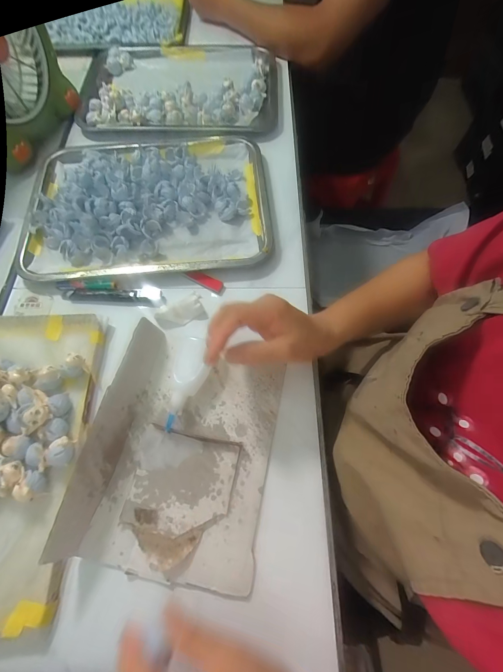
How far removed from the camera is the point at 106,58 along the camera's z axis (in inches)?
23.31

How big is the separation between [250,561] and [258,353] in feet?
0.643

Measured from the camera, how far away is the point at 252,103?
54.4 centimetres

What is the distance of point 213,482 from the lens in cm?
30.8

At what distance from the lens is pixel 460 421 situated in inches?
8.82

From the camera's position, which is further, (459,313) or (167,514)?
(167,514)

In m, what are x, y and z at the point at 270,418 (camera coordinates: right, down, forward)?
(0.021, 0.092, 0.337)

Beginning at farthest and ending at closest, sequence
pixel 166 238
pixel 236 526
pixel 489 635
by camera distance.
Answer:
1. pixel 166 238
2. pixel 236 526
3. pixel 489 635

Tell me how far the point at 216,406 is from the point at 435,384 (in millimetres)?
218

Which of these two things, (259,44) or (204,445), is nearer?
(204,445)

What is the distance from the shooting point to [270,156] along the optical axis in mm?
506

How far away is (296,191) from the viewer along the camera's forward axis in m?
0.470

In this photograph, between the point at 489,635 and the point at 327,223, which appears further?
the point at 327,223

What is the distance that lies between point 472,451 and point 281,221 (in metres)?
0.352

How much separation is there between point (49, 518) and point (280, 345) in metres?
0.285

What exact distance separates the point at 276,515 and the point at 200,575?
0.295 feet

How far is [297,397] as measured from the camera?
35.8 centimetres

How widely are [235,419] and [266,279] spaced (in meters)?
0.190

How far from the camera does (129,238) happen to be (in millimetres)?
424

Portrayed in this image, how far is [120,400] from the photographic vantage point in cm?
31.6

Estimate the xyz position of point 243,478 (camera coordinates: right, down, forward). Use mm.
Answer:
(-8, 147, 312)

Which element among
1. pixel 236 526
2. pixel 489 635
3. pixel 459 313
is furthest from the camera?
pixel 236 526

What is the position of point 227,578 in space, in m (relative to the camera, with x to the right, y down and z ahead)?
(-0.022, 0.222, 0.277)
